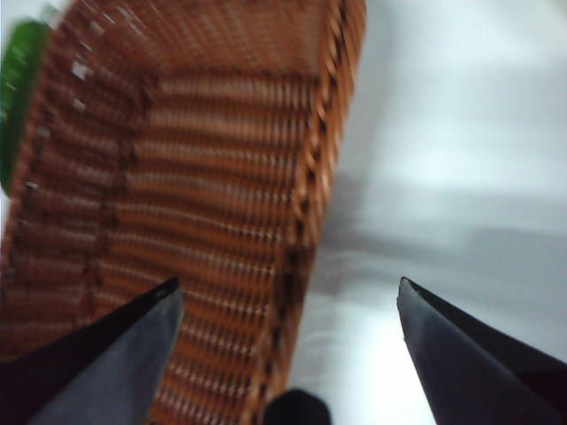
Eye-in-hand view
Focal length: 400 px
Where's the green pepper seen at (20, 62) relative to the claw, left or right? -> left
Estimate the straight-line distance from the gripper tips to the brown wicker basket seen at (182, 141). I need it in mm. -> 167
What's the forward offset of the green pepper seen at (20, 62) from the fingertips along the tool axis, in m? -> 0.179
